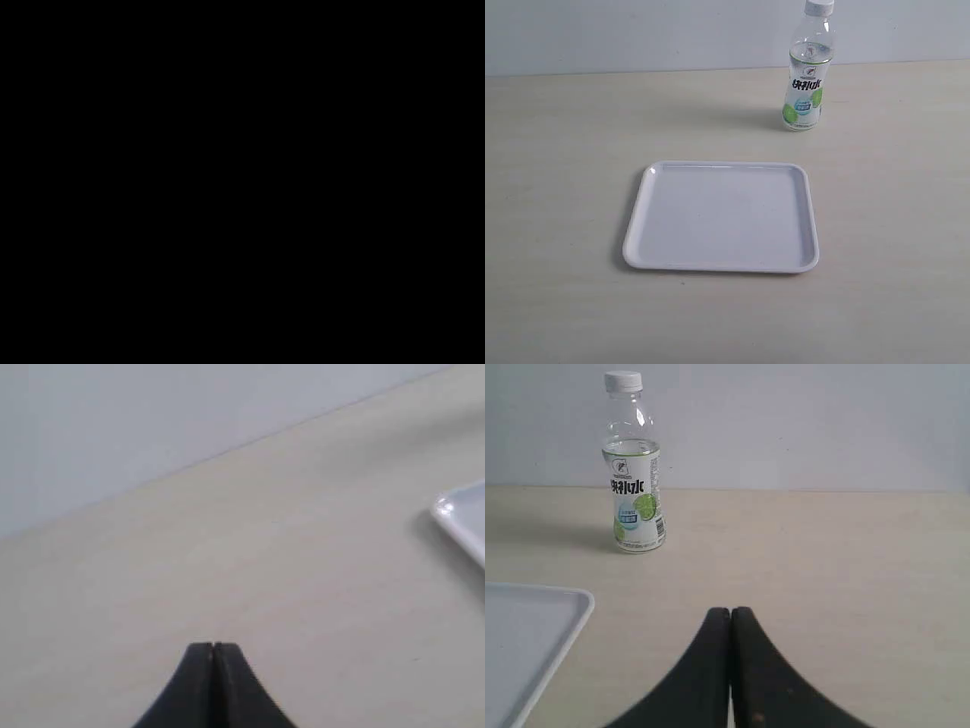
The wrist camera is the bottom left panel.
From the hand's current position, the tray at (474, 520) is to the right.
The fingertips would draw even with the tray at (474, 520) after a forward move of 244 millimeters.
